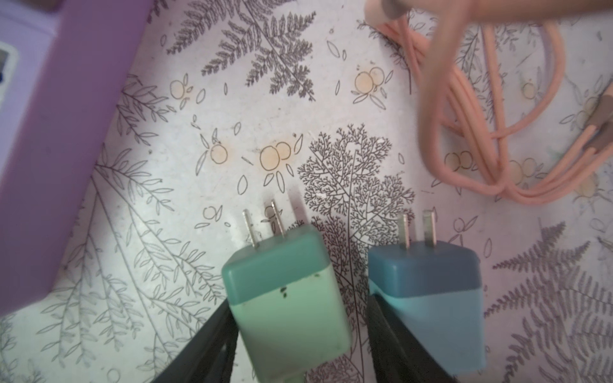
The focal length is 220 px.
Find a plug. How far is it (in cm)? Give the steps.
Position in the image: (279, 280)
Edges: (230, 309), (335, 276)
Size in the image = √((335 - 230)² + (309 - 276)²) = 110 px
Real size ≈ 4.0 cm
Distance = focal length × real size / size in the image = 220 × 4.0 / 110 = 8.0 cm
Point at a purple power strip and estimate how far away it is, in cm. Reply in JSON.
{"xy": [69, 49], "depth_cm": 7.2}
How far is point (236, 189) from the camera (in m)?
0.10
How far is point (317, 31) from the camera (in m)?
0.11
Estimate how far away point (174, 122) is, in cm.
10.1
